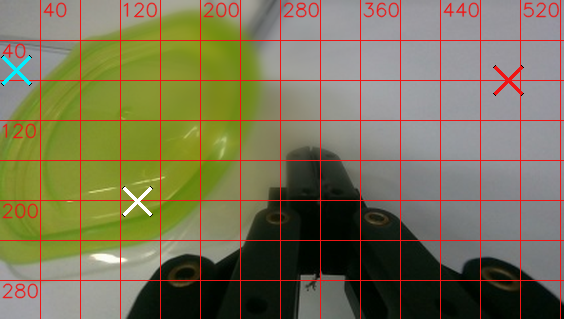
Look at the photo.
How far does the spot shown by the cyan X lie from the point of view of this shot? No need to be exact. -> Approximately 261 millimetres
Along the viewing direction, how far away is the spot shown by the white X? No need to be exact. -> Approximately 134 millimetres
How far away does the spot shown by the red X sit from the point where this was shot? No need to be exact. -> Approximately 140 millimetres
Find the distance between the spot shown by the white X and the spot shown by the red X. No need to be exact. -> Approximately 187 millimetres
